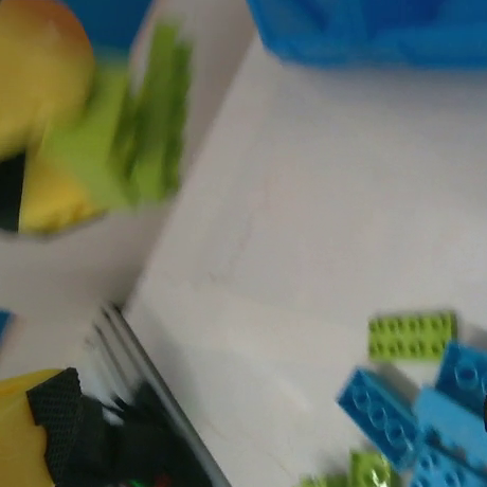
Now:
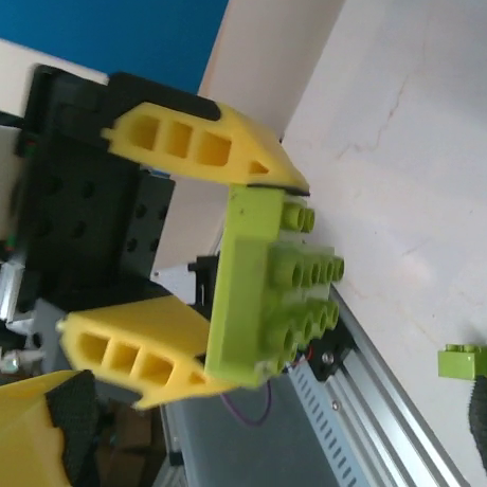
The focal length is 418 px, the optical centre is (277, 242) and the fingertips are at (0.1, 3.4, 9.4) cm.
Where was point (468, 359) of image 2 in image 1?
out of view
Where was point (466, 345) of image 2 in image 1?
[320, 477]
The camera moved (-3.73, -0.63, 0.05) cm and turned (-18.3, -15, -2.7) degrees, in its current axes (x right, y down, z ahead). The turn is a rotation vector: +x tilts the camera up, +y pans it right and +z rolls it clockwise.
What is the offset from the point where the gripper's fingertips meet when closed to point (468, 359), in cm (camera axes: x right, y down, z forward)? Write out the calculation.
Same point in image 1: out of view, so can't triangulate
Estimated depth ≈ 29.6 cm
Right of the camera ≈ 13.7 cm
Down from the camera ≈ 8.4 cm
Offset = (right, down, depth) − fingertips = (13.7, 8.4, 29.6) − (0.1, 3.4, 9.4) = (13.6, 5.0, 20.2) cm
Is that point where the fingertips would close? no
